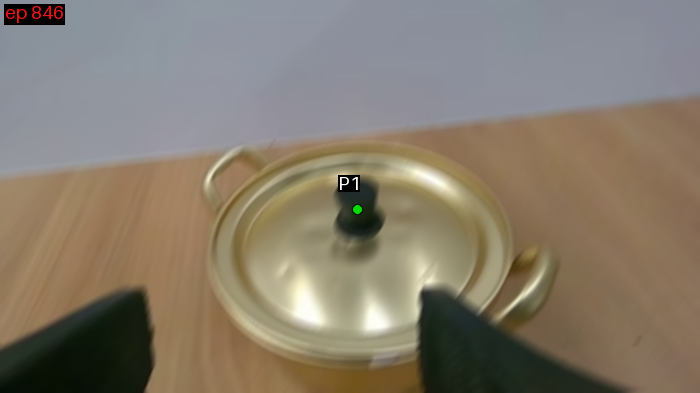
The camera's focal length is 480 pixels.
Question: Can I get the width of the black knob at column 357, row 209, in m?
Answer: 0.021 m

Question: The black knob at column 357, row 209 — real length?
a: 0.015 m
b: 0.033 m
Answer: b

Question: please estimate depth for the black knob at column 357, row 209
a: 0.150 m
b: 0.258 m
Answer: b

